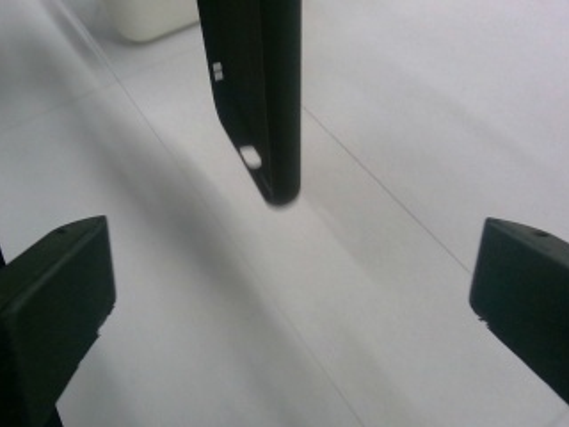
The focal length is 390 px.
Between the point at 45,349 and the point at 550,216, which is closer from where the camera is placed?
the point at 45,349

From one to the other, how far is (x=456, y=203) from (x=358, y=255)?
6.8 centimetres

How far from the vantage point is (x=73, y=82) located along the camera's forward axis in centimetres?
26.7

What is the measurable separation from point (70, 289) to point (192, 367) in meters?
0.122

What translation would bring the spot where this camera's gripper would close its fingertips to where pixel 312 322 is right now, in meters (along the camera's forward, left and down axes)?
(0.079, -0.013, 0.047)

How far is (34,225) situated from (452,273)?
9.15 inches

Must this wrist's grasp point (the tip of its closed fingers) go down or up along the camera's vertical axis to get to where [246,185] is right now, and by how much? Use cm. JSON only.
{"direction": "up", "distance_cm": 2.3}

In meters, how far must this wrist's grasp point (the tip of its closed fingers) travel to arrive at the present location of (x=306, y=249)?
0.099

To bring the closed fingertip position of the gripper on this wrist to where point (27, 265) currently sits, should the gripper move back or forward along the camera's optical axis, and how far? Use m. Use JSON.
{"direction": "back", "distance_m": 0.047}

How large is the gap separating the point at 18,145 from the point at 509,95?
13.01 inches

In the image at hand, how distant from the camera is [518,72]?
28.7 cm

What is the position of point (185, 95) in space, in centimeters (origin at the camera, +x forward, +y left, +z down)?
(26.5, 6.9, -8.3)

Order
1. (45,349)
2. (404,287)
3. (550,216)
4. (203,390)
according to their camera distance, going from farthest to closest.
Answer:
(550,216) > (404,287) > (203,390) > (45,349)

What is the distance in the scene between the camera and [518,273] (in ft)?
0.278

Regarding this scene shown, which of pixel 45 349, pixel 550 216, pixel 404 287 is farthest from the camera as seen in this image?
pixel 550 216

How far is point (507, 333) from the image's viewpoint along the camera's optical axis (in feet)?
0.293

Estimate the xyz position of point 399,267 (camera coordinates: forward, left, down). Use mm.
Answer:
(208, -60, 28)

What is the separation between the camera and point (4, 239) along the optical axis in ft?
0.678

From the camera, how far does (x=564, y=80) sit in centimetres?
28.3

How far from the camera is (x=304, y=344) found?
0.186 m

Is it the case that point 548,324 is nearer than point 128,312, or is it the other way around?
point 548,324

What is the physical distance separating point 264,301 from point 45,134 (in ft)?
0.602

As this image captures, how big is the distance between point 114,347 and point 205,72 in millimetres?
194

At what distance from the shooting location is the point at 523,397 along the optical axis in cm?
18.0

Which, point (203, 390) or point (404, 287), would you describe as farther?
point (404, 287)

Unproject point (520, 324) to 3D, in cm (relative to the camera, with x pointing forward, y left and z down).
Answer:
(8.5, -5.0, 2.4)

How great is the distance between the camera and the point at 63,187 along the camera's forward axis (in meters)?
0.224
